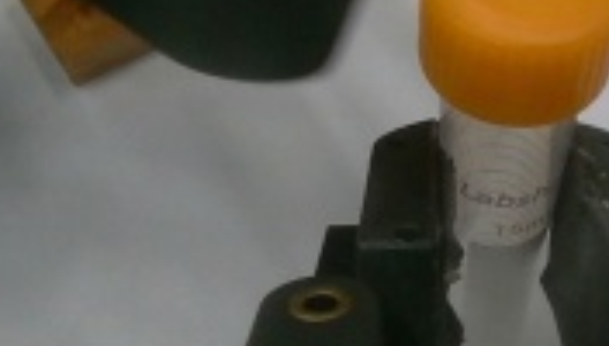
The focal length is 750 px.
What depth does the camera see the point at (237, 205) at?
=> Roughly 0.254 m from the viewpoint.
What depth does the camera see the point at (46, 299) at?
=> Roughly 0.243 m from the viewpoint.
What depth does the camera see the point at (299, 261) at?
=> Roughly 0.237 m from the viewpoint.
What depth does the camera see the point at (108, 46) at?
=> Roughly 0.299 m from the viewpoint.
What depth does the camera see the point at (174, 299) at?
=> Roughly 0.236 m from the viewpoint.
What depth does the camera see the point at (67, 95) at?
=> Roughly 0.300 m from the viewpoint.
